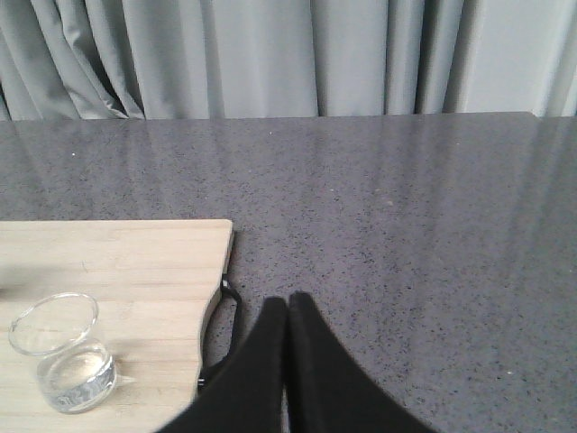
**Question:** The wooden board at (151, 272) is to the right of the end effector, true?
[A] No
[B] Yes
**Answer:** A

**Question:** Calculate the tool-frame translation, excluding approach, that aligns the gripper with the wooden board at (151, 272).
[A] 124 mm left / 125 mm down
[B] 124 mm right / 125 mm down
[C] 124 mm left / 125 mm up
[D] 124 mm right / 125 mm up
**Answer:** A

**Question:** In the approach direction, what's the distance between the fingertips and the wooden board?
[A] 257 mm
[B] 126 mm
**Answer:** A

